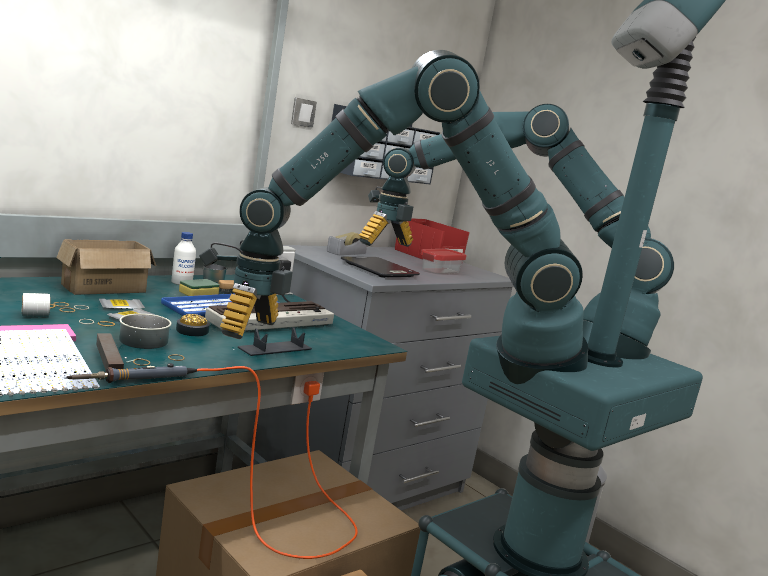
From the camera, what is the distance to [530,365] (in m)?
1.225

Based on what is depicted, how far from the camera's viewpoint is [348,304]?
2105 mm

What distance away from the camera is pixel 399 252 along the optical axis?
2.631 m

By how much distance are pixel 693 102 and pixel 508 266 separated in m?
1.335

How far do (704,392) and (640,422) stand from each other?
110.4 cm

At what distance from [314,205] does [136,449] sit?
984 mm

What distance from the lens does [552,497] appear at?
4.400 feet

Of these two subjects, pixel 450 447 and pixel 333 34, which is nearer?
pixel 333 34

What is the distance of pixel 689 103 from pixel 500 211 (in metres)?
1.395

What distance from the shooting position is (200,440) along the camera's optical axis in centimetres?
229.7

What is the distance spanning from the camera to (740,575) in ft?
6.948

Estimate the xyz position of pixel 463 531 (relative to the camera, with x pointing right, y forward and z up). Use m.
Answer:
(0.168, 1.479, -0.516)

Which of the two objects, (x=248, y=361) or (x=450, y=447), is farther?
(x=450, y=447)

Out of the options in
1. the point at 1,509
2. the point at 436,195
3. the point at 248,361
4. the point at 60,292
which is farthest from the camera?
the point at 436,195

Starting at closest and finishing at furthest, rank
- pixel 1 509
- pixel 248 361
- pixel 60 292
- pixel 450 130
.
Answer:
pixel 450 130
pixel 248 361
pixel 60 292
pixel 1 509

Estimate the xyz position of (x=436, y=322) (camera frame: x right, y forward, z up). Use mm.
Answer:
(170, 2259, -112)

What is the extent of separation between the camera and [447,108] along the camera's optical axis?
1.032 meters

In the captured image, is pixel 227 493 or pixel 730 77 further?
pixel 730 77

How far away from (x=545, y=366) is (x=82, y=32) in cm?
143.4

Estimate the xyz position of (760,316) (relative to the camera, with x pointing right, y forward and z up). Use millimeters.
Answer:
(1110, 2058, -84)

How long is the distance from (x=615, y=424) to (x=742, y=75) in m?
1.427

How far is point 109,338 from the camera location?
1442mm

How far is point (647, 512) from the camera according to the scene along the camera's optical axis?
91.74 inches
